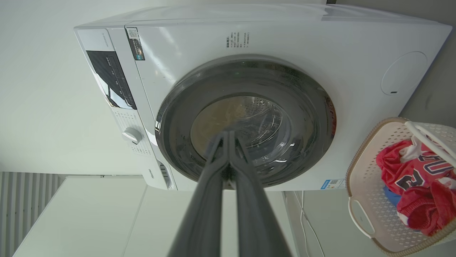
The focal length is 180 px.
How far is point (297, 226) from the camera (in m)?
1.262
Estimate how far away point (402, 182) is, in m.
0.415
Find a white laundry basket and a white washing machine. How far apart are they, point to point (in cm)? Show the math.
White laundry basket: pixel (399, 241), depth ≈ 40.3 cm
White washing machine: pixel (289, 73), depth ≈ 35.6 cm
Difference across the image ≈ 49.3 cm
Depth difference = 40.3 - 35.6 = 4.7 cm
Distance = √(difference across the image² + depth difference²) = √(49.3² + 4.7²) = 49.5 cm
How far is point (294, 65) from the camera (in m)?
0.390
